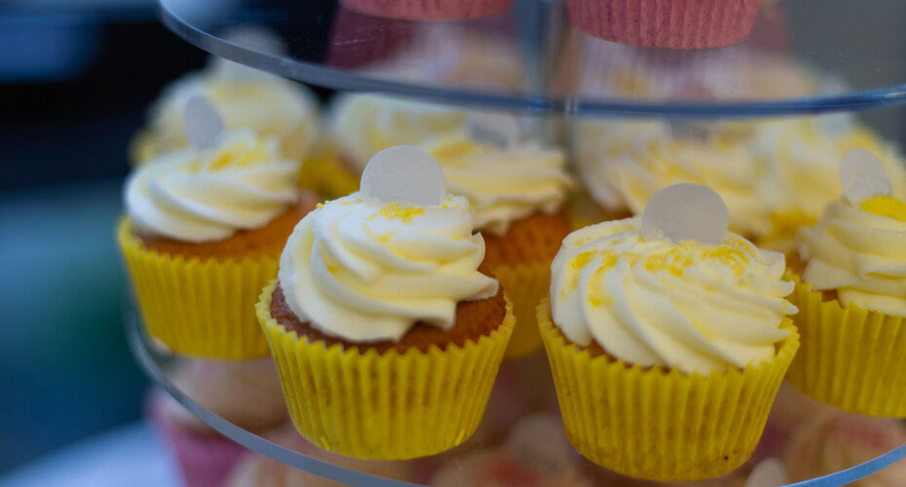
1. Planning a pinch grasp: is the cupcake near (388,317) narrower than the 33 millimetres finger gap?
no
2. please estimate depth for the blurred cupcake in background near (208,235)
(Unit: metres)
0.418 metres
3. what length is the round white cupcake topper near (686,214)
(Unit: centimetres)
2.4 centimetres
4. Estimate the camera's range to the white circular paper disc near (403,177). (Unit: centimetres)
36.3 centimetres
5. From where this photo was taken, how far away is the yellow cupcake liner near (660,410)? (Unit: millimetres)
352 millimetres
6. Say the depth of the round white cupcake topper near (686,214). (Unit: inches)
14.1 inches
